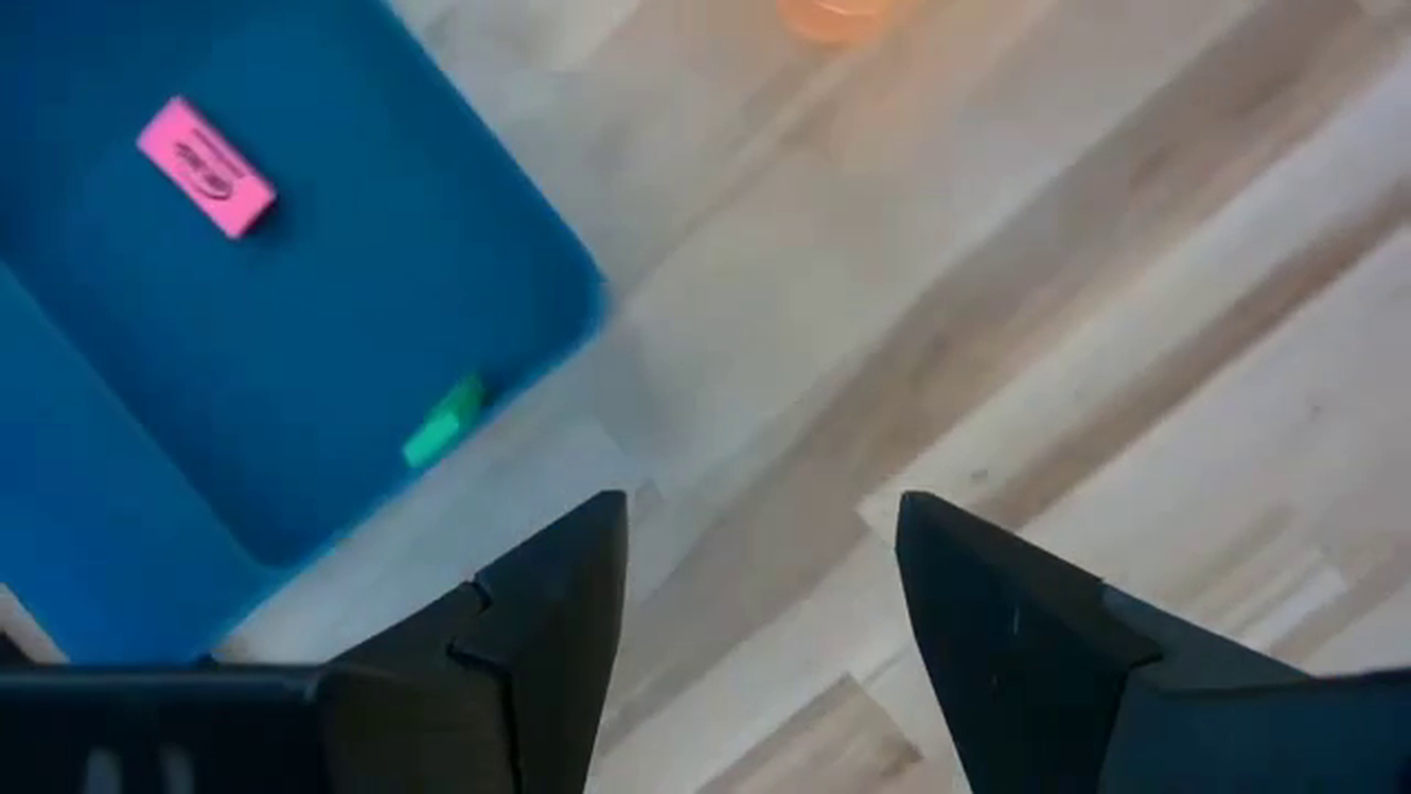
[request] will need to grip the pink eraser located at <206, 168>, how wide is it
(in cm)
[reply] 2.3 centimeters
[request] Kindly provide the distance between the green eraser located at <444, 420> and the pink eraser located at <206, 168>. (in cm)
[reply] 12.8 centimeters
